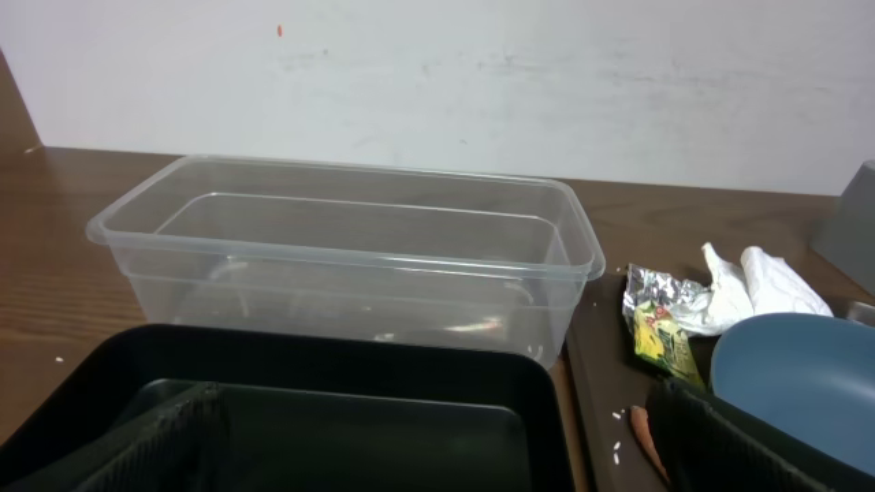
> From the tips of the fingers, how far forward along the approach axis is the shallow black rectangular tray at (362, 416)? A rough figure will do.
approximately 13 centimeters
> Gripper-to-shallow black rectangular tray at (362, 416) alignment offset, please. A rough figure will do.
left: 5 centimeters, then down: 14 centimeters
